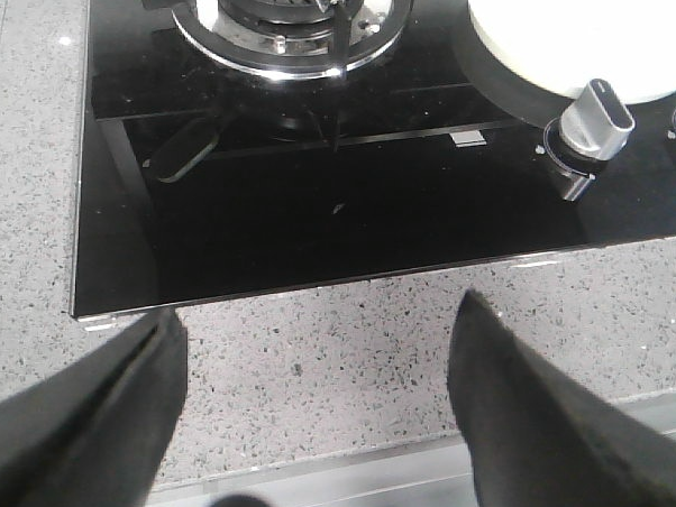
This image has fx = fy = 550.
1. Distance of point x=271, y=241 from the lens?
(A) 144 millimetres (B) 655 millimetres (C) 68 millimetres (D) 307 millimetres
(D) 307 millimetres
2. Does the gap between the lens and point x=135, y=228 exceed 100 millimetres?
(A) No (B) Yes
(B) Yes
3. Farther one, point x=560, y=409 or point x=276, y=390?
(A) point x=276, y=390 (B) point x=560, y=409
(A) point x=276, y=390
